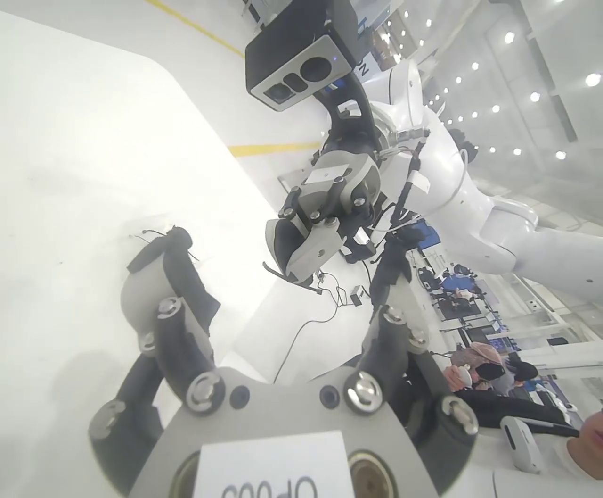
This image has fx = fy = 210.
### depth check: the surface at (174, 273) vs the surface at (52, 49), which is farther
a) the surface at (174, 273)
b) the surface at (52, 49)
b

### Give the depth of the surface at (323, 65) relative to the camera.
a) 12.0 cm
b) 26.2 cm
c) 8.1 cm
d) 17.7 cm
a

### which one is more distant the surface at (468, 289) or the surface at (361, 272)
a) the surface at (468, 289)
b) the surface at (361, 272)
a

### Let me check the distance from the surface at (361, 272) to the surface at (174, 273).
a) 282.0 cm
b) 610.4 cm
a

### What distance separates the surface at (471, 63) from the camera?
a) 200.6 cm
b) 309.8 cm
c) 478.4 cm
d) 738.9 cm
c

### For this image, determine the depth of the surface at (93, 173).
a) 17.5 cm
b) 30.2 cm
b

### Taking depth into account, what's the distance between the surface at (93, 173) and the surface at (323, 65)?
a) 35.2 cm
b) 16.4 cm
a

